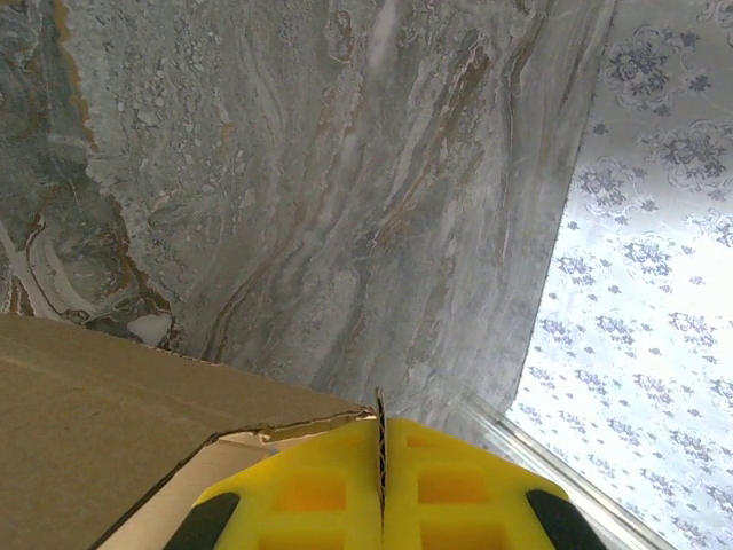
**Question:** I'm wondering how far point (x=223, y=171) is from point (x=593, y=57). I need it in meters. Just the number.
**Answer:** 0.340

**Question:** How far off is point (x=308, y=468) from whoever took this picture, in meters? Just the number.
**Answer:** 0.070

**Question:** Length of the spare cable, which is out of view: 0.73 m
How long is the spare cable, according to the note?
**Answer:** The spare cable is 0.73 m long.

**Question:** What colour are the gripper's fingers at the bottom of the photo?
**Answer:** Bright yellow

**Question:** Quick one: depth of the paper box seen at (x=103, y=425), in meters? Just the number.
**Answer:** 0.104

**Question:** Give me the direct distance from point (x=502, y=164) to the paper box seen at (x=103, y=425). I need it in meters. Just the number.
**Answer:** 0.328

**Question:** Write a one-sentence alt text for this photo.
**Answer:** A robot gripper holds the edge of a piece of cardboard, with a marbled surface and a shiny patterned surface beyond it.

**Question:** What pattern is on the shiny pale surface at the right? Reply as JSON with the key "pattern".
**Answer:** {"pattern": "floral"}

